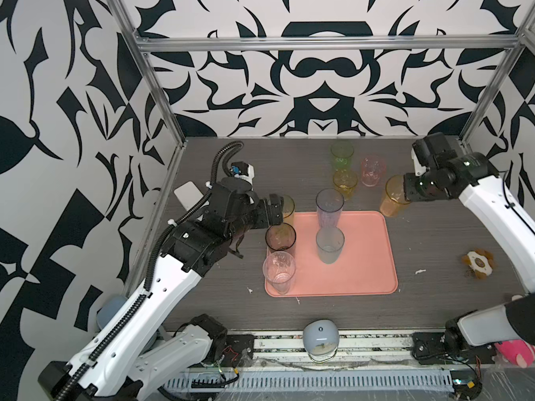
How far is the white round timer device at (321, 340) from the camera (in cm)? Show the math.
Actual size: about 8.9 cm
Edge pixels: (302, 340), (340, 340)
Size in pixels = 340 - 302 = 38 px
Focal length: about 300 px
Depth = focal length * actual size / size in pixels = 300 * 8.9 / 38 = 70.3 cm
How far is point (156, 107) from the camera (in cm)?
113.0
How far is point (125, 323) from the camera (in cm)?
40.8
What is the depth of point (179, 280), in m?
0.445
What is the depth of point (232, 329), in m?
0.790
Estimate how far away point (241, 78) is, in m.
1.080
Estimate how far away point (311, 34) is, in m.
0.960
